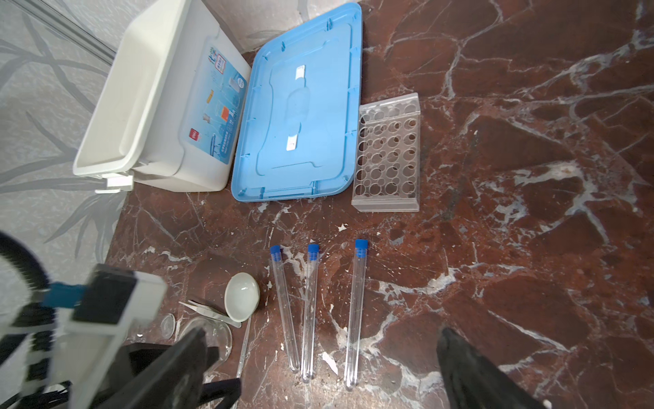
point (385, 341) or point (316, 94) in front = point (385, 341)
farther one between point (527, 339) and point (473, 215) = point (473, 215)
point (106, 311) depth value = 15.6 cm
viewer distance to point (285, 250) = 36.1 cm
